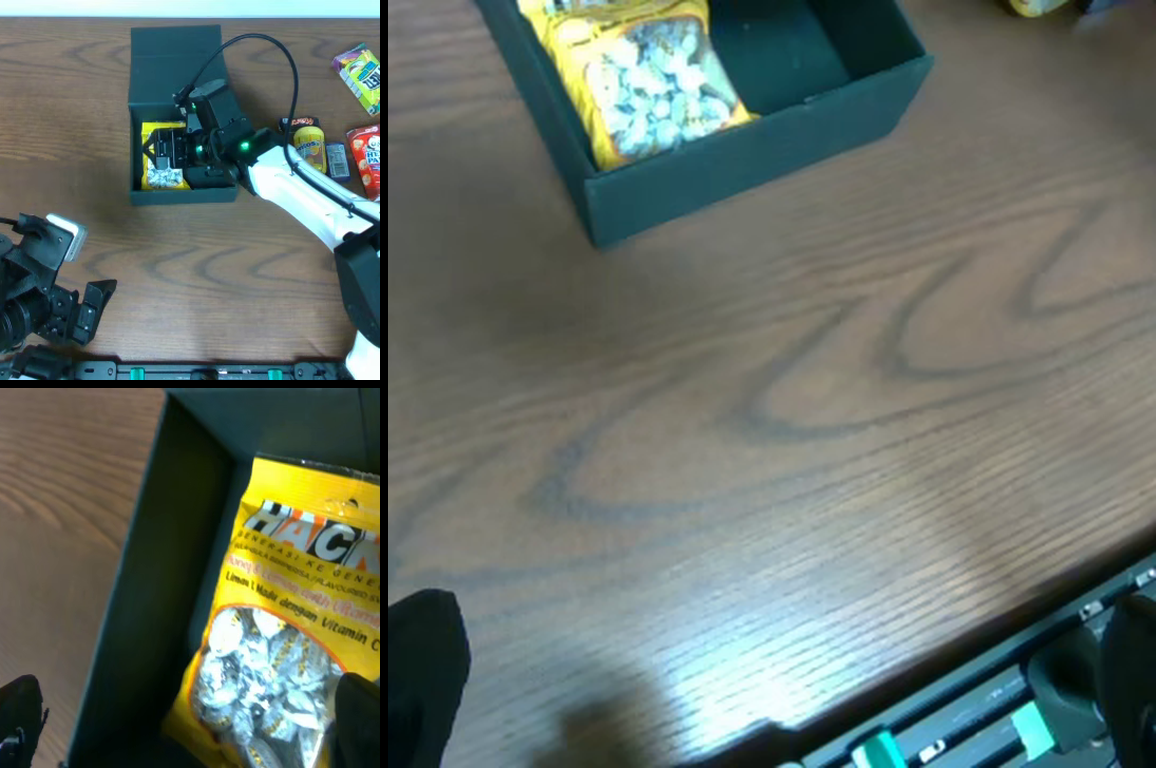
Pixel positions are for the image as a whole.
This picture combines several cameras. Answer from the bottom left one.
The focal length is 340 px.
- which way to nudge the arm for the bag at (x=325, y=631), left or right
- Right.
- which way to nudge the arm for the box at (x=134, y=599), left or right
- Left.
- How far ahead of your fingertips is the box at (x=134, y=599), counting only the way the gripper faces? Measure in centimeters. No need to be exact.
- Approx. 7 centimeters.
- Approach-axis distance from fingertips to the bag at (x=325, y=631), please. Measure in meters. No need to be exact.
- That'd be 0.05 meters.
